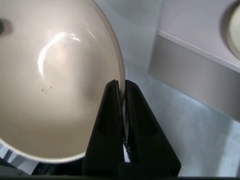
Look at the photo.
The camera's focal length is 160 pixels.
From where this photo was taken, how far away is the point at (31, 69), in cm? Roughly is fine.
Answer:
19cm
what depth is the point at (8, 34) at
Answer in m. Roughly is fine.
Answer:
0.17m
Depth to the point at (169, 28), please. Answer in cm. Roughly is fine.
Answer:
35cm
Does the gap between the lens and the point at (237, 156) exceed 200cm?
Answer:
No
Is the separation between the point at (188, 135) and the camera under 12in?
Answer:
No
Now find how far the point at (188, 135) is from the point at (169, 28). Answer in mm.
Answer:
478mm
